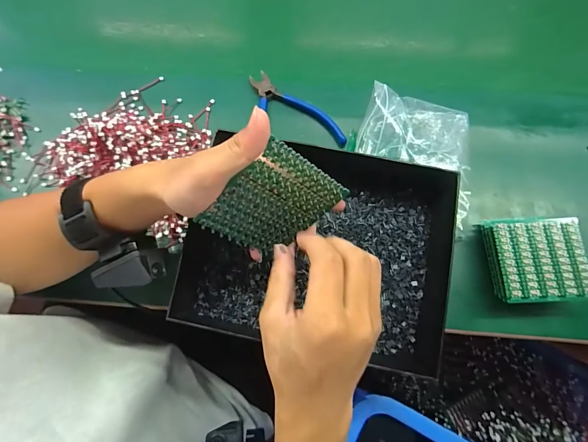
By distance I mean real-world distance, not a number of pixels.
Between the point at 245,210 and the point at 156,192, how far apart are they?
63 millimetres

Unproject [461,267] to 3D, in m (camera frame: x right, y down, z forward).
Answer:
(0.189, 0.053, 0.383)

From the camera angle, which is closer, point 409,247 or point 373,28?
point 409,247

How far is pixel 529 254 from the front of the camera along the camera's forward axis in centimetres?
34.4

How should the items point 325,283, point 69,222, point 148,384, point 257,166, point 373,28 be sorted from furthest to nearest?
point 373,28 → point 148,384 → point 69,222 → point 257,166 → point 325,283

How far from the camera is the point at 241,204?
0.249m

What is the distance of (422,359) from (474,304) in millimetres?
352

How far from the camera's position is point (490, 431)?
22.62 inches

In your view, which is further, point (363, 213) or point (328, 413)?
point (363, 213)

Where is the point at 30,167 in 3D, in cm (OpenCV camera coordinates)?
(-32.7, -6.6, 42.4)

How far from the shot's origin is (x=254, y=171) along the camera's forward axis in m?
0.233

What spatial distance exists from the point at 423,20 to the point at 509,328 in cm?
57.9

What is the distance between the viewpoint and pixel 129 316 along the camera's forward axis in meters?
0.463

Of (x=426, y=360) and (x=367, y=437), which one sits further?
(x=426, y=360)

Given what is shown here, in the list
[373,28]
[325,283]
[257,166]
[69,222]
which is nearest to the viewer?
[325,283]

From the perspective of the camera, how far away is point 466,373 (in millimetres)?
631

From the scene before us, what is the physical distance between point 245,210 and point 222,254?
116 millimetres

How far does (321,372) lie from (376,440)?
0.389 m

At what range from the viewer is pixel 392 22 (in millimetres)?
654

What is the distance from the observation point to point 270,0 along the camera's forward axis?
62.6 centimetres

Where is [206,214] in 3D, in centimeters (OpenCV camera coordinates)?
(-6.4, -0.4, 24.7)

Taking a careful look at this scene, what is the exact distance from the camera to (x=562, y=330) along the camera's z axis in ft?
1.170

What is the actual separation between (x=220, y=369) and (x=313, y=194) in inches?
13.86
